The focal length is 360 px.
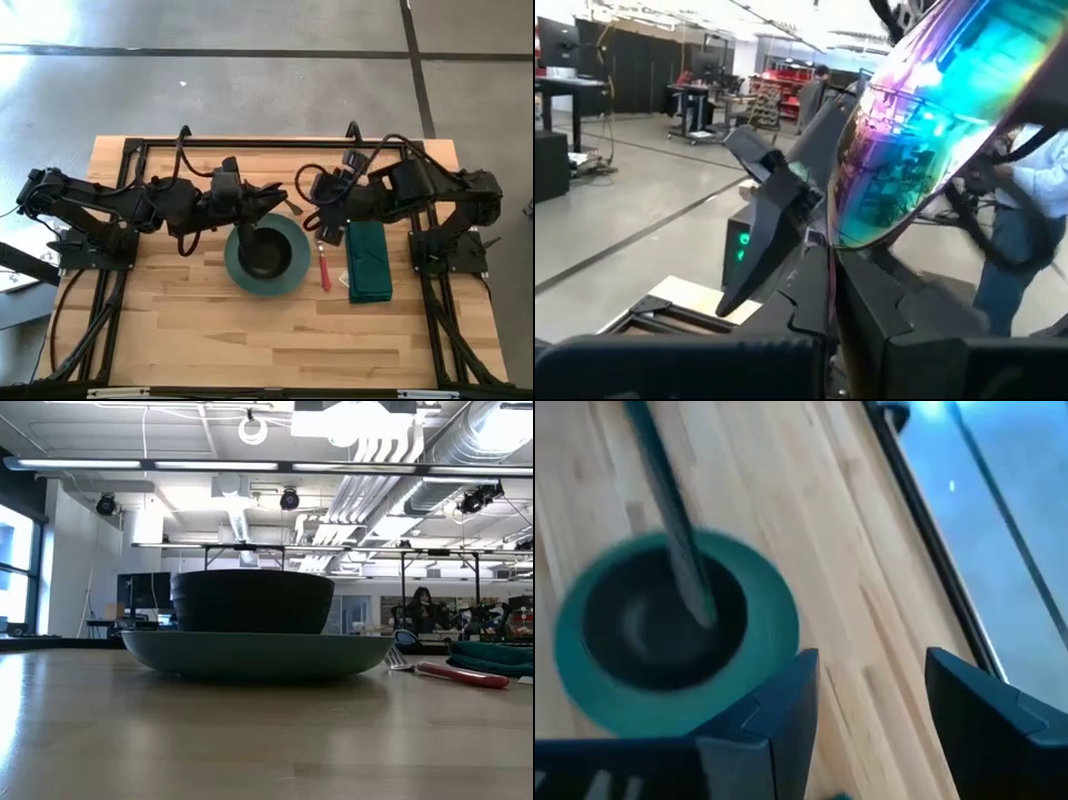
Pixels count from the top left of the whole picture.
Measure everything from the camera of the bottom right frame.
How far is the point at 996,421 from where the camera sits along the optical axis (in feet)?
7.060

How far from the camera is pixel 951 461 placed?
6.342ft

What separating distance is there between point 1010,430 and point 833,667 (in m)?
2.428

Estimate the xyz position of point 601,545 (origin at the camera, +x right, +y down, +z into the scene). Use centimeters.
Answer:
(-23.7, -6.5, 45.7)

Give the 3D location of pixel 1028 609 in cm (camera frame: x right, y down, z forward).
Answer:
(116.8, 4.9, 173.5)

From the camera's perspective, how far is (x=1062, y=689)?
64.13 inches

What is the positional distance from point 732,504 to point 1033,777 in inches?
20.02

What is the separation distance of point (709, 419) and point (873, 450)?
0.268 metres

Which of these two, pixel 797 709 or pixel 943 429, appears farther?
pixel 943 429

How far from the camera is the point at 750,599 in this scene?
1.554ft

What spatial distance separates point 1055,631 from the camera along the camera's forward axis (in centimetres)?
173.5

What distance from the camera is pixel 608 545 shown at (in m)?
0.459

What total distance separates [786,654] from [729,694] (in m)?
0.081

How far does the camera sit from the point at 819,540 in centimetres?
53.2

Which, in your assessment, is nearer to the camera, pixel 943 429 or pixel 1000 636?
pixel 1000 636

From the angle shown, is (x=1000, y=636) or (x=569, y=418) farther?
(x=1000, y=636)

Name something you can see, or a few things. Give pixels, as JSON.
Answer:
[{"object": "slim dark shaft", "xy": [671, 528]}]

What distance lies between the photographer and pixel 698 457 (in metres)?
0.526
